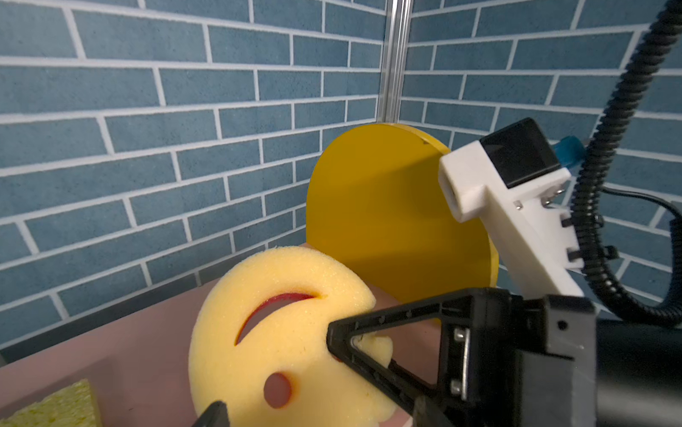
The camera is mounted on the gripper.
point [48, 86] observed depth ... 251 millimetres
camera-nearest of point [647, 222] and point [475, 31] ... point [647, 222]
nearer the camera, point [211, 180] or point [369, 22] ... point [211, 180]
